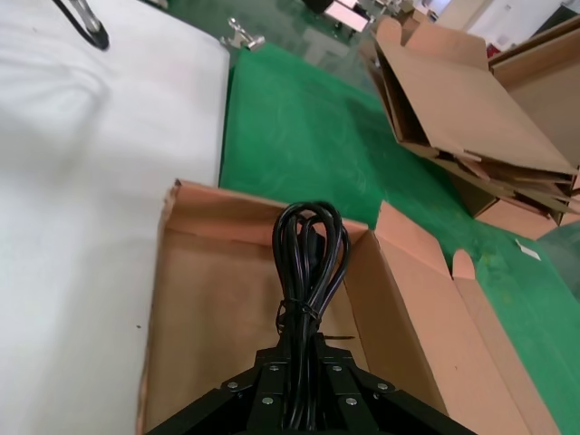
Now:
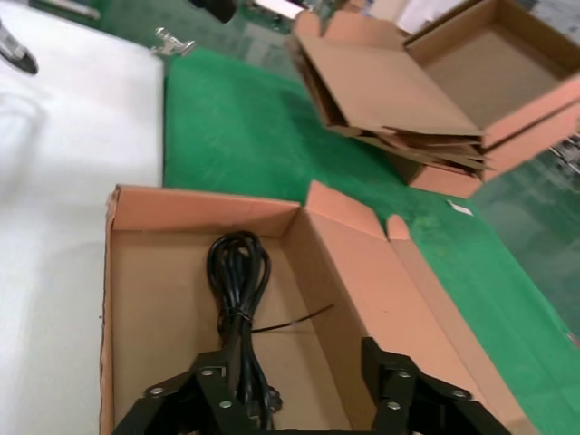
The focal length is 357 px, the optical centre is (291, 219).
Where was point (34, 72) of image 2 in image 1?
[105, 48]
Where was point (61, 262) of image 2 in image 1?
[104, 257]
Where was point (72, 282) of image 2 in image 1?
[113, 281]
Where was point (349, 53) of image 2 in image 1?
[431, 66]
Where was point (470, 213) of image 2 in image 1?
[538, 258]
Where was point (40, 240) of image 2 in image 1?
[86, 229]
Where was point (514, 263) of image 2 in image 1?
out of view
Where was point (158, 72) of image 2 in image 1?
[225, 64]
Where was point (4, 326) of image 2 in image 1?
[36, 324]
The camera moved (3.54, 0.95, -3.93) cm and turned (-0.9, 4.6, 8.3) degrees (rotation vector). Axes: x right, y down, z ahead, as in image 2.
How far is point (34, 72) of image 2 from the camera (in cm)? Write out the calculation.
Match in image 1: (105, 48)
Lens distortion: small
Without the rotation = (105, 48) rotated by (0.9, -4.6, -8.3) degrees = (40, 65)
Disparity in y = 65 - 72 = -7 px, too small to triangulate
Depth ≈ 36.8 cm
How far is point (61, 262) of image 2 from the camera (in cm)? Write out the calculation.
Match in image 1: (104, 257)
Lens distortion: small
Without the rotation = (104, 257) rotated by (0.9, -4.6, -8.3) degrees = (74, 283)
Disparity in y = 283 - 262 = 21 px
Pixels from centre = 283 - 219 = 64 px
Depth = (focal length * move down - pixels from centre * move ahead) / disparity = (357 * 0.95 - 64 * (-3.93)) / 21 = (339.15 - (-251.52)) / 21 = 590.67 / 21 = 28.1 cm
